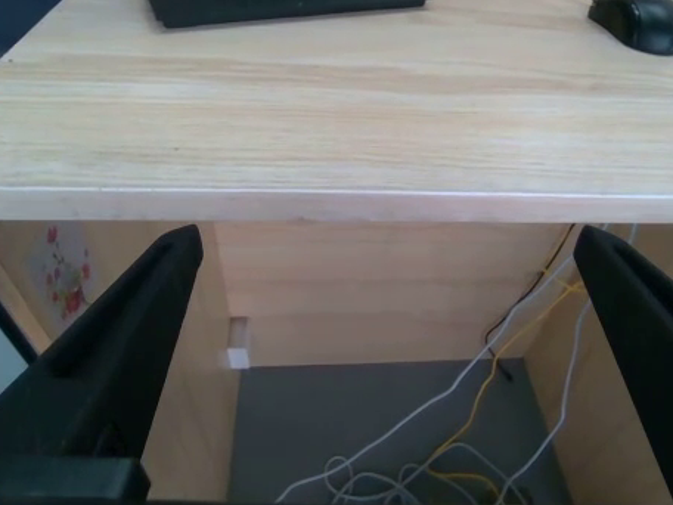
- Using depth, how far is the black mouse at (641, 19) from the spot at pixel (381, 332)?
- 856 mm
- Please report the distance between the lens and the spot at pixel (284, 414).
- 1110 mm
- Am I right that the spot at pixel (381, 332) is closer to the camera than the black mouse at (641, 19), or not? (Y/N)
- N
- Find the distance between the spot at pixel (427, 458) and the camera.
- 1067 mm
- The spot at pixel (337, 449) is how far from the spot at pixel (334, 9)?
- 931 mm
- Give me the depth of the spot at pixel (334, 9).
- 390 mm
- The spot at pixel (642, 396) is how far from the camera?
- 100 mm
